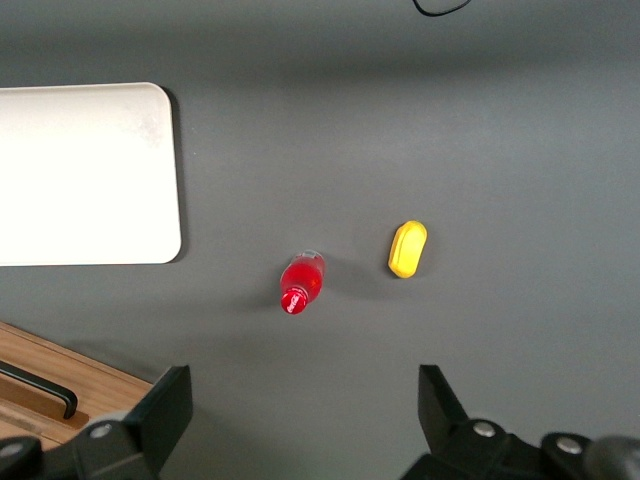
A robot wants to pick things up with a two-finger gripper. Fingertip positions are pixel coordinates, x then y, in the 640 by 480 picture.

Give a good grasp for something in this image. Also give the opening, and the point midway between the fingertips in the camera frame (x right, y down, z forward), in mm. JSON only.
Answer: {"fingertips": [[393, 221], [417, 273]], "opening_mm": 87, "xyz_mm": [120, 11, 574]}

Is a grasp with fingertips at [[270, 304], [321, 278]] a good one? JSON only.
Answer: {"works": true}

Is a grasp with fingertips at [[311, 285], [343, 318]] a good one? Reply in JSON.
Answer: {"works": false, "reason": "finger_hits_object"}

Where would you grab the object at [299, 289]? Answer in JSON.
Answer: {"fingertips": [[273, 307], [324, 291]]}

